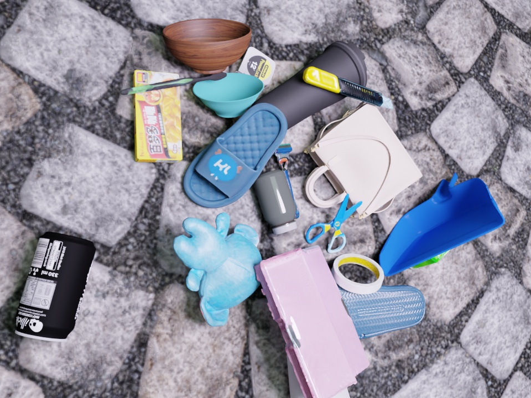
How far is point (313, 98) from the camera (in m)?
0.88
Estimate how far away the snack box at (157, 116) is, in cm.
85.2
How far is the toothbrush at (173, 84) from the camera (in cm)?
85.3
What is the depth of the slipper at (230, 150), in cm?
85.2
